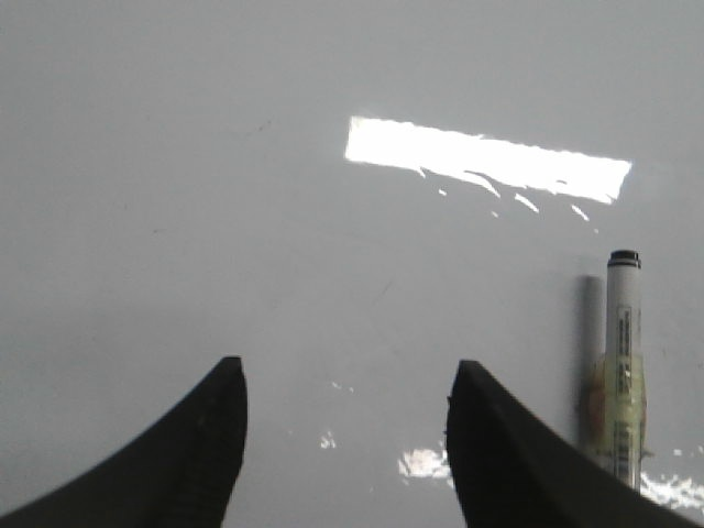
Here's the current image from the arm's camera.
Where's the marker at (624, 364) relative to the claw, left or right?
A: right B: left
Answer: A: right
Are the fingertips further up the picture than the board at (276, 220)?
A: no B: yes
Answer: A: no
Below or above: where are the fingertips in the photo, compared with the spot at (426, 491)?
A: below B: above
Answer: B: above
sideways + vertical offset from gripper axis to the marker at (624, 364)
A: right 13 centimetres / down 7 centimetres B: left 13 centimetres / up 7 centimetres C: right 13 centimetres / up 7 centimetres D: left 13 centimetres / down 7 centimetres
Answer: A: right 13 centimetres / down 7 centimetres
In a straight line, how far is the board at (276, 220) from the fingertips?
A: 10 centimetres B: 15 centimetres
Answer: B: 15 centimetres
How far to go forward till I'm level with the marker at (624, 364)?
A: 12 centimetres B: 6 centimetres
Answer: A: 12 centimetres
